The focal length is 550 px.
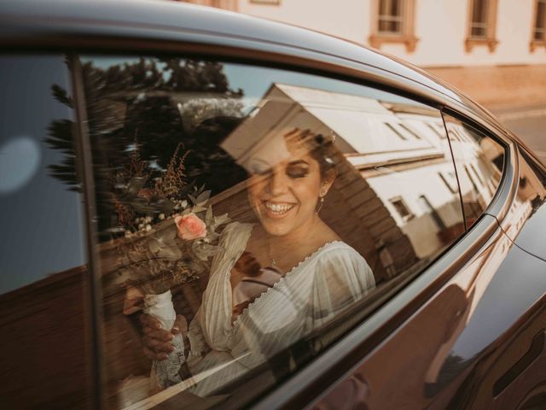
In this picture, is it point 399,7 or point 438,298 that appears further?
point 399,7

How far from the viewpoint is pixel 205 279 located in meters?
1.03

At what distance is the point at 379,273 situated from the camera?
1.18 m

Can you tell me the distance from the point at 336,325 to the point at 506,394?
0.45 m

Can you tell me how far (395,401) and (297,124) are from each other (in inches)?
22.3

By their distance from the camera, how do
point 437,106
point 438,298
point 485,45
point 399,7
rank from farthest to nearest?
point 485,45, point 399,7, point 437,106, point 438,298

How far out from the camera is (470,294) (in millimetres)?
1218

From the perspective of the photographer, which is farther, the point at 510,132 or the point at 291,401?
the point at 510,132

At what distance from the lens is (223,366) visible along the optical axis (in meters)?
0.97

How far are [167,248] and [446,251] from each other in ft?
2.30

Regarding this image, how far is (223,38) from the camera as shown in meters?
0.93

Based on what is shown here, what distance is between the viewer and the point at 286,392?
875mm

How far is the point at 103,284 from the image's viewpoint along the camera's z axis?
2.68 ft

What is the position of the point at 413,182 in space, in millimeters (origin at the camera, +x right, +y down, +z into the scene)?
(341, -55, 1332)

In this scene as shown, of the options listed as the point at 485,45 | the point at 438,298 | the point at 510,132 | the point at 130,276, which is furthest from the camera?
the point at 485,45

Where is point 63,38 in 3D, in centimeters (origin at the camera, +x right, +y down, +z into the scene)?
(-28, -23, 75)

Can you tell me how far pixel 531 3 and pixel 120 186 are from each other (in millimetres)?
18142

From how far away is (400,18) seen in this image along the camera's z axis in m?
12.5

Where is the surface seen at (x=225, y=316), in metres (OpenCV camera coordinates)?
(-0.09, 0.21, 1.03)

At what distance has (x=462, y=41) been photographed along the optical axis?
1399 cm

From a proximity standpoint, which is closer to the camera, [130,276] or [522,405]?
[130,276]

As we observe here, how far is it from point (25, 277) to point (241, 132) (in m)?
0.49

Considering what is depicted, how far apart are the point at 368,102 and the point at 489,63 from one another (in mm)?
15309
